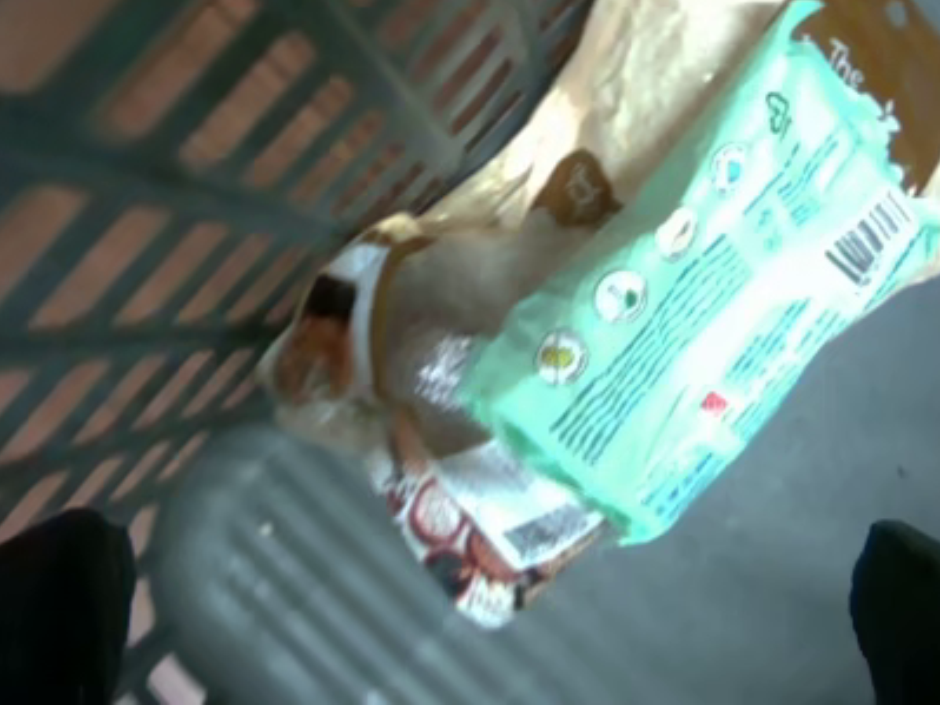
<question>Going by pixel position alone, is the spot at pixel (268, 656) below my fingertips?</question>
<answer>Yes.</answer>
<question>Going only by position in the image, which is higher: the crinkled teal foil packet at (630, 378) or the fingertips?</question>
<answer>The crinkled teal foil packet at (630, 378) is higher in the image.</answer>
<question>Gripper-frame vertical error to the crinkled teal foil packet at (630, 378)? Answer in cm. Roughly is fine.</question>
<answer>The up/down offset of the crinkled teal foil packet at (630, 378) from the tool axis, in the end effector's frame, is 3 cm down.</answer>
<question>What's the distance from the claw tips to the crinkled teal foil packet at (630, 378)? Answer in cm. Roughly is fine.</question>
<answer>The gap between the jaw tips and the crinkled teal foil packet is about 9 cm.</answer>
